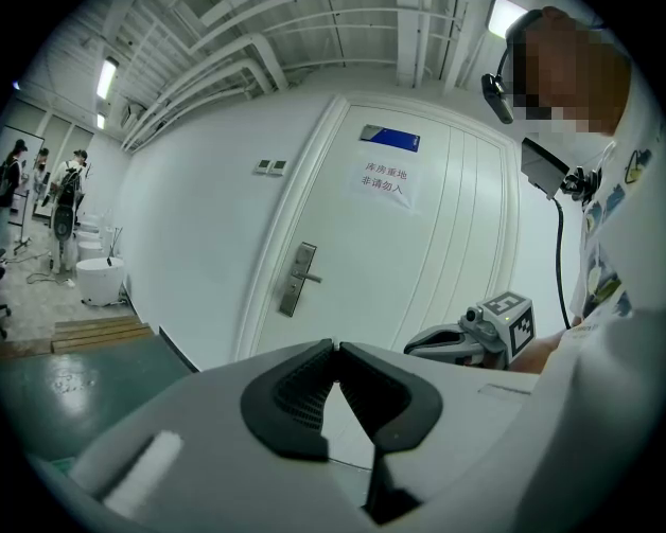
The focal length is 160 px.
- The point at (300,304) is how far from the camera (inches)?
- Looks like 26.2 in.
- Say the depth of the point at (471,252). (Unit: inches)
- Looks like 20.0 in.
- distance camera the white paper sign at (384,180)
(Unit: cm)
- It's about 60.3 cm away.
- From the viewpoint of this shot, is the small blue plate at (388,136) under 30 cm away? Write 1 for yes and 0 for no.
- 0
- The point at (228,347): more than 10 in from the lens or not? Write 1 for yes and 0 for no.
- 1
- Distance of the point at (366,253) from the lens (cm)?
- 60.9 cm, roughly.
